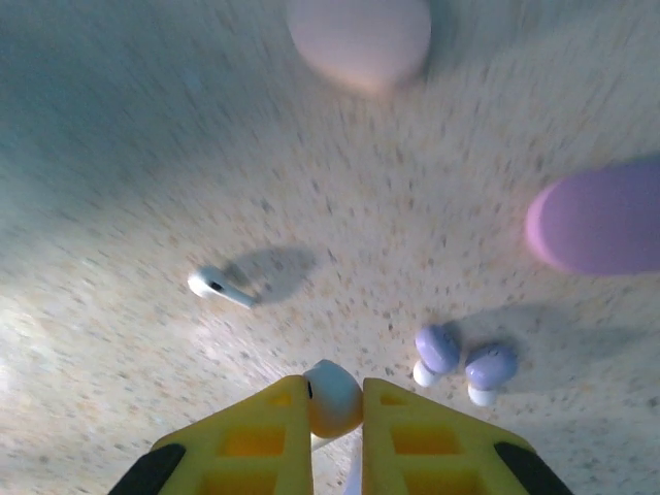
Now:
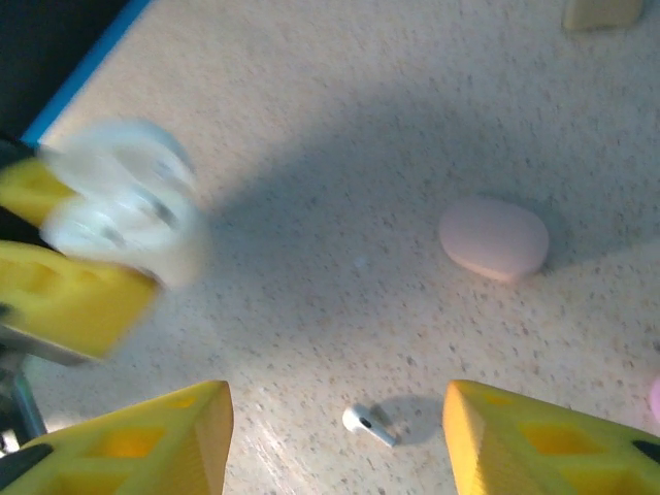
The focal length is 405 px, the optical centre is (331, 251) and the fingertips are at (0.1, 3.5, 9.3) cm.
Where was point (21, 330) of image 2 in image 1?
out of view
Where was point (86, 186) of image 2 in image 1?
out of view
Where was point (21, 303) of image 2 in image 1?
out of view
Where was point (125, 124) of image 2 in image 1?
out of view
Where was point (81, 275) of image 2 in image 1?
out of view
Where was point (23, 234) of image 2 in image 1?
out of view
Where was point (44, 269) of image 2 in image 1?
out of view
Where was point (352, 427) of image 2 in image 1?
[201, 293]
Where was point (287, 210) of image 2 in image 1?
[80, 10]
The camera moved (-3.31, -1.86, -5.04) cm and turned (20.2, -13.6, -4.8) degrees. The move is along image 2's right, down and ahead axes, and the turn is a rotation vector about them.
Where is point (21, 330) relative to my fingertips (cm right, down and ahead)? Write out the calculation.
Same point in image 1: out of view, so can't triangulate
Depth ≈ 11.3 cm
Right of the camera ≈ -8.8 cm
Down from the camera ≈ 2.2 cm
From the fingertips = (right, down, depth) - fingertips = (-8.8, 2.2, 11.3) - (0.1, 3.5, 9.3) = (-8.9, -1.3, 2.0) cm
Between the fingers? no
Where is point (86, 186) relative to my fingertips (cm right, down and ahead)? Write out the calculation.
Same point in image 1: out of view, so can't triangulate
Depth ≈ 12.4 cm
Right of the camera = (x - centre x) × depth / focal length = (86 - 331) × 12.4 / 405 = -7.5 cm
Down from the camera = (y - centre y) × depth / focal length = (186 - 251) × 12.4 / 405 = -2.0 cm
From the fingertips = (right, down, depth) - fingertips = (-7.5, -2.0, 12.4) - (0.1, 3.5, 9.3) = (-7.6, -5.5, 3.1) cm
Between the fingers? no
